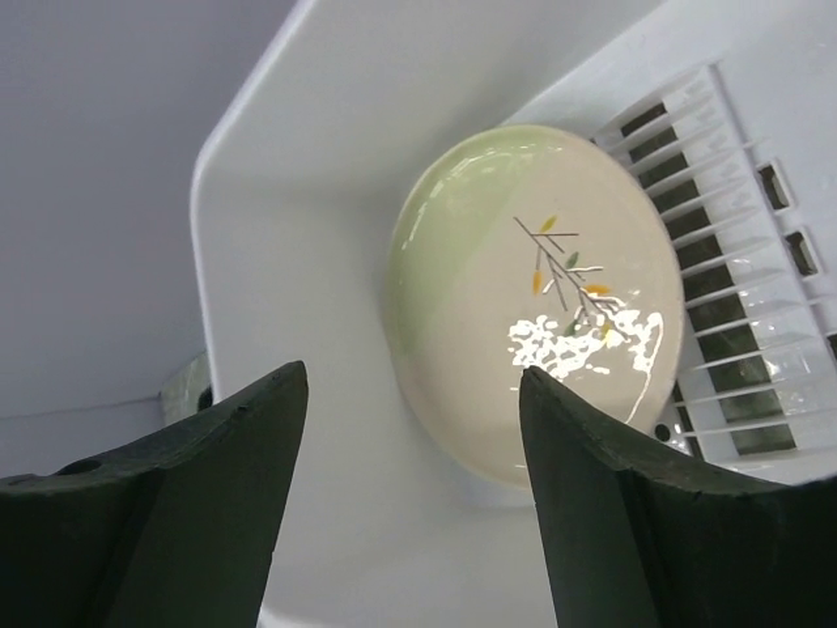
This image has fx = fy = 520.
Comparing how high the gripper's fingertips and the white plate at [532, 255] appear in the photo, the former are lower.
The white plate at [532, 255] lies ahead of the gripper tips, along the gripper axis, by 127mm.
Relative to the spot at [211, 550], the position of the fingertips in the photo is higher.
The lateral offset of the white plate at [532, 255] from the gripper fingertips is 62mm to the right.
